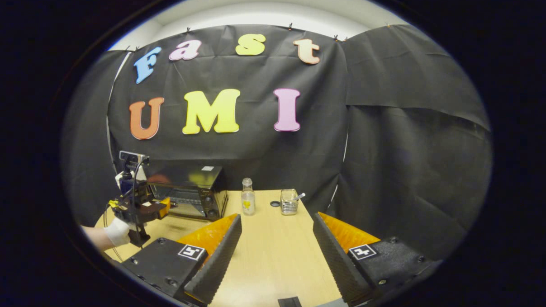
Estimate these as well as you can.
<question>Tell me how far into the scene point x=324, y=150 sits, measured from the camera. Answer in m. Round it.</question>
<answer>I'd say 0.93 m.</answer>
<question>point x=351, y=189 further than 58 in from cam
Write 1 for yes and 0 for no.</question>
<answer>0</answer>
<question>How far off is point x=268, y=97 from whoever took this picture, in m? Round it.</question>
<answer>About 0.81 m from the camera.</answer>
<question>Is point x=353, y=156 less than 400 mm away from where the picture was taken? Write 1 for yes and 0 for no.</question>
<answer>0</answer>
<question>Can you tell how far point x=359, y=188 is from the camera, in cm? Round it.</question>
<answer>The camera is 77 cm from point x=359, y=188.</answer>
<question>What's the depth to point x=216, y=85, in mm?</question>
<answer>That's 741 mm.</answer>
